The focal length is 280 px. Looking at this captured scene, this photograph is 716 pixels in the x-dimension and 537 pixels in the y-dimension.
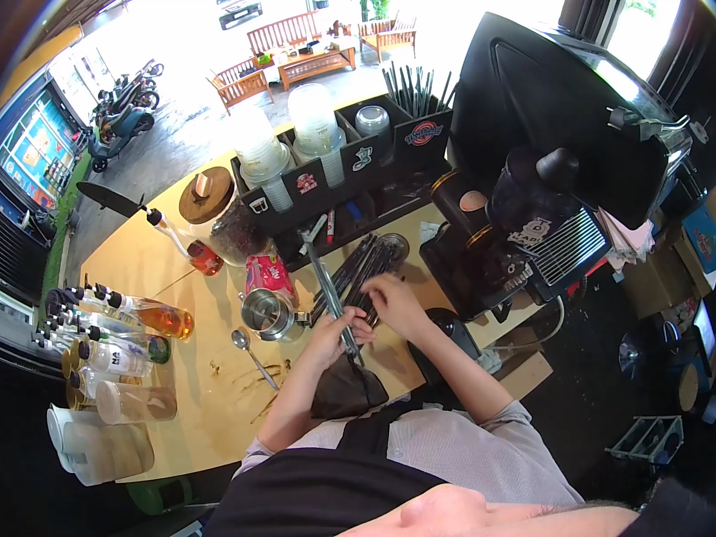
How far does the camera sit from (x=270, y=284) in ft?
1.720

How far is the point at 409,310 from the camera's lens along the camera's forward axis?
42.6 centimetres

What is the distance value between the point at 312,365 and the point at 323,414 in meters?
0.138

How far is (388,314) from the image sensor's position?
431mm

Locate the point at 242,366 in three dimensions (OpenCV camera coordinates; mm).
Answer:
(-254, 210, 535)

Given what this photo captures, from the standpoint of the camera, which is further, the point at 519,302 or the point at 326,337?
the point at 519,302

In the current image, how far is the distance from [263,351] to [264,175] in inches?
13.91

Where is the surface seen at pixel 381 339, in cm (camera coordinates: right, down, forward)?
(4.6, 14.2, 53.3)

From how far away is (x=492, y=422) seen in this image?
35.4 cm

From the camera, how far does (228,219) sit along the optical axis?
561 millimetres

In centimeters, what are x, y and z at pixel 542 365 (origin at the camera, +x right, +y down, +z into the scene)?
(87.2, 46.3, 103.9)

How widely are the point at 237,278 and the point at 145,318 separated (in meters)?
0.249

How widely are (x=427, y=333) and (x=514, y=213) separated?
0.730ft

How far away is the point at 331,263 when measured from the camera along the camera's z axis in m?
0.595

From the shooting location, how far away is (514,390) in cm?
106.6

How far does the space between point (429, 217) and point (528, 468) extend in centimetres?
54.2

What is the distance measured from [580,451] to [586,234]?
152.6 centimetres

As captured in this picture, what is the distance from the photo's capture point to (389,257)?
572mm

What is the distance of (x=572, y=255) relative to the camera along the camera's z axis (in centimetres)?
45.6
